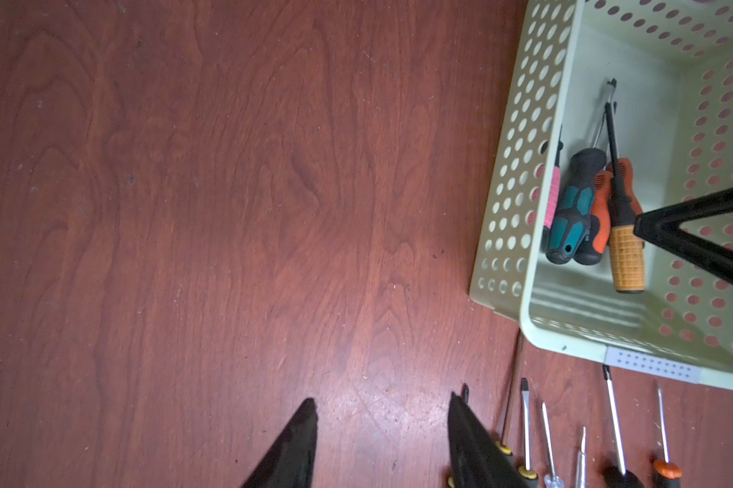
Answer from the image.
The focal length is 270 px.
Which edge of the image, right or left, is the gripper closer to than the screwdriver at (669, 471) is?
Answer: left
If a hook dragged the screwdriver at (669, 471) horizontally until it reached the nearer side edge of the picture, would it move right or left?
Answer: right
